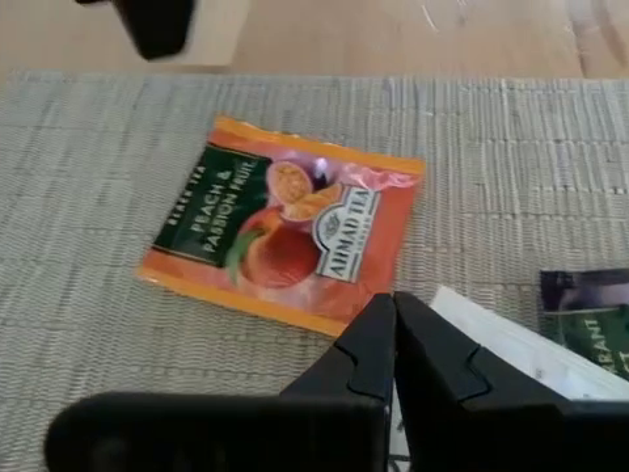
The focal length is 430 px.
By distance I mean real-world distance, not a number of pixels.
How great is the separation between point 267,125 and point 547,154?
0.105 m

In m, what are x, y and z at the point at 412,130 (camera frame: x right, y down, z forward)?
(0.037, -0.040, 0.159)

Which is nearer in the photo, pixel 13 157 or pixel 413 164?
pixel 413 164

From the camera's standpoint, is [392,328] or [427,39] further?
[427,39]

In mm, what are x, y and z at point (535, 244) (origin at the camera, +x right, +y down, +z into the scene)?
(72, 3, 132)

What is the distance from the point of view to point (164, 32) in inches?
5.93

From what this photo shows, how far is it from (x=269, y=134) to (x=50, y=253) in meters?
0.087

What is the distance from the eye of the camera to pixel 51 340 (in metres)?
0.138

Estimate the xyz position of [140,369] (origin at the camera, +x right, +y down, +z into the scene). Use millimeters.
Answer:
(-52, 40, 130)

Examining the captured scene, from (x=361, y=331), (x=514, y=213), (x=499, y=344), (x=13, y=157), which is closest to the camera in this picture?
(x=361, y=331)

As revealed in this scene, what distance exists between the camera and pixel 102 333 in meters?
0.137

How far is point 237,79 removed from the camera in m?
0.183

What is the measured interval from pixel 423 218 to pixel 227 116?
0.090 meters

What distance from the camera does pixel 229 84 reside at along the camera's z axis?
0.183 m

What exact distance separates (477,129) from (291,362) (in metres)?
0.108

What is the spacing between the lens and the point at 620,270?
123 millimetres

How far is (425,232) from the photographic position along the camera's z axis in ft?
0.456

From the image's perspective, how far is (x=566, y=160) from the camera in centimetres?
14.5

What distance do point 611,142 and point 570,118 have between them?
17mm

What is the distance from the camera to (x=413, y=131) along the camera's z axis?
0.522 feet

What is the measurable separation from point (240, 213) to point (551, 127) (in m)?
0.118

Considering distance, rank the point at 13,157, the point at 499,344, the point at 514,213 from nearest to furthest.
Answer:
1. the point at 499,344
2. the point at 514,213
3. the point at 13,157

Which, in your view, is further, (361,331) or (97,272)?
(97,272)
